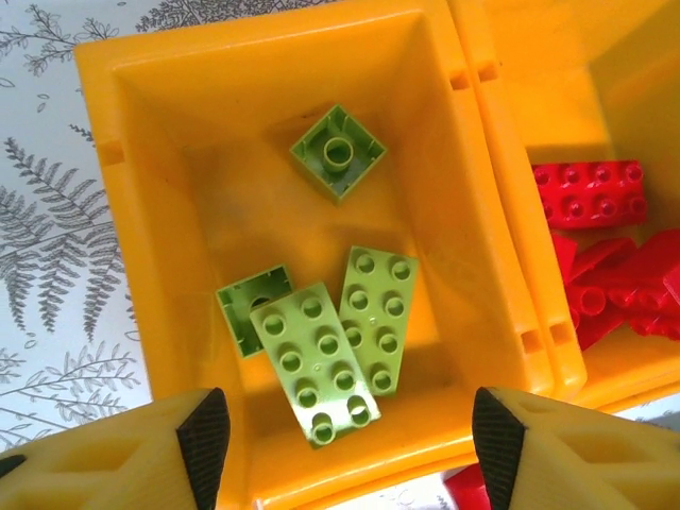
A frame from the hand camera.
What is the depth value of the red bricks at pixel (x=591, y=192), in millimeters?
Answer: 198 mm
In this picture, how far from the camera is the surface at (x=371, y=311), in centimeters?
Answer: 18.3 cm
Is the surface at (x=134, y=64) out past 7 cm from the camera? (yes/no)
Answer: Yes
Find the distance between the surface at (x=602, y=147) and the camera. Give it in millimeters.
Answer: 222 mm
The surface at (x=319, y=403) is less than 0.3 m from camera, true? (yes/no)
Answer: Yes
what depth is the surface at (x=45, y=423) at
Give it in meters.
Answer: 0.187 m
